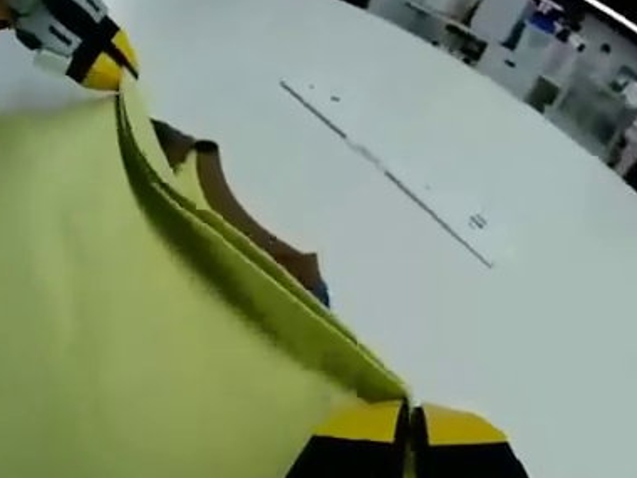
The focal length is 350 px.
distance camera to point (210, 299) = 15 centimeters.
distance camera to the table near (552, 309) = 21 centimeters.
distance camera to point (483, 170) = 34 centimeters.
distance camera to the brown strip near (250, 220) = 20 centimeters.
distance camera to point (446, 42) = 255 centimeters.
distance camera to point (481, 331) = 19 centimeters.
